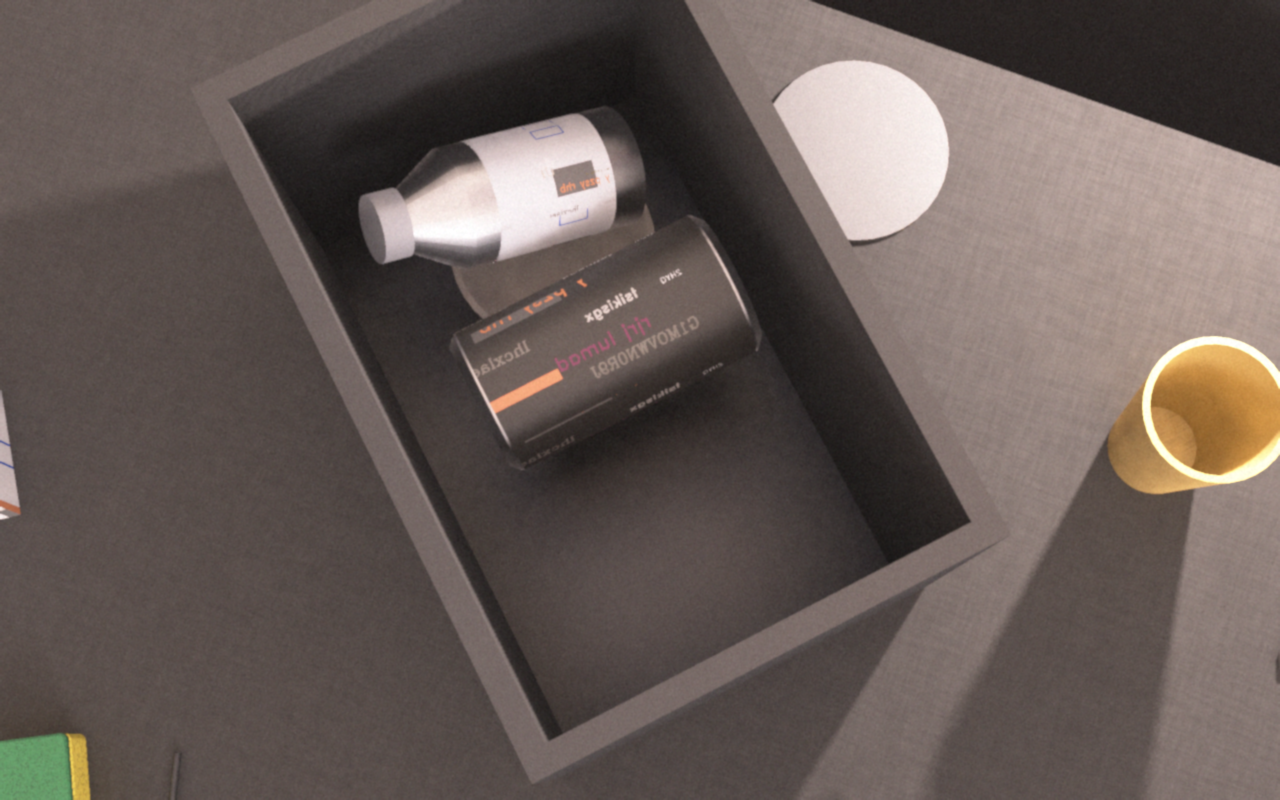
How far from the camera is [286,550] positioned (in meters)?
0.92

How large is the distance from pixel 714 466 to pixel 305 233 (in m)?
0.23

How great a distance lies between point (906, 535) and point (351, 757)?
289 millimetres

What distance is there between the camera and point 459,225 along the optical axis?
0.79m

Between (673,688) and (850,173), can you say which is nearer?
(673,688)

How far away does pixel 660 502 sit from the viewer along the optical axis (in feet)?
3.01

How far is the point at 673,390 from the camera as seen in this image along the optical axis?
80.0 cm

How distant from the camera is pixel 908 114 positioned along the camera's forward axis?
3.129 feet

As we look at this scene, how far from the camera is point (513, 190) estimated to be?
79.0cm

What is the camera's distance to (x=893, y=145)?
95.1 centimetres

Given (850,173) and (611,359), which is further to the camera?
(850,173)

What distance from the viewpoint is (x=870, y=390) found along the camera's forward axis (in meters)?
0.76

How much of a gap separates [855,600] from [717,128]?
0.730ft

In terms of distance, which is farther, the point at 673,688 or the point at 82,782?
the point at 82,782

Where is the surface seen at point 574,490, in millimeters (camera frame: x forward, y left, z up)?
(919, 32, -45)

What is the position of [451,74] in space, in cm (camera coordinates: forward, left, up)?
(81.5, 8.2, 14.2)

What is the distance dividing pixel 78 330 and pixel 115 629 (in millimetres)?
152

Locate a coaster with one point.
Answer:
[867, 144]

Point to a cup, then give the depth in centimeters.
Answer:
[1199, 419], 90.9 centimeters
